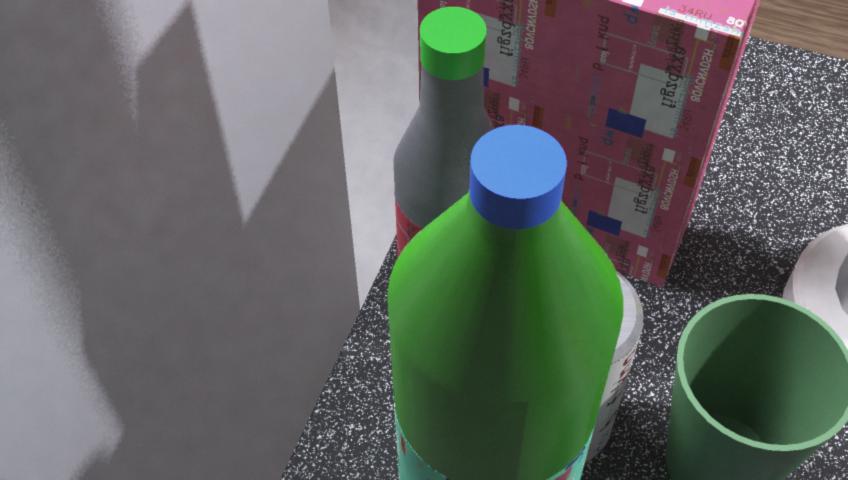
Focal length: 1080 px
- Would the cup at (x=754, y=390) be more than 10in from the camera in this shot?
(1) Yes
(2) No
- 1
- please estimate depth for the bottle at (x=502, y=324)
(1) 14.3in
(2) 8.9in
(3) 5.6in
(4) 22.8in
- 1
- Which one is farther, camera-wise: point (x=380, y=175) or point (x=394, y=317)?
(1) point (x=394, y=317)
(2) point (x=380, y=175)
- 2
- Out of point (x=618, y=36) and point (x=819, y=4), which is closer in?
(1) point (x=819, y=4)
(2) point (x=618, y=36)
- 2
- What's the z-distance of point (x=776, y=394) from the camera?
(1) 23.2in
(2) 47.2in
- 1
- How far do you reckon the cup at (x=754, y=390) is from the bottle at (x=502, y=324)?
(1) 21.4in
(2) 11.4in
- 2
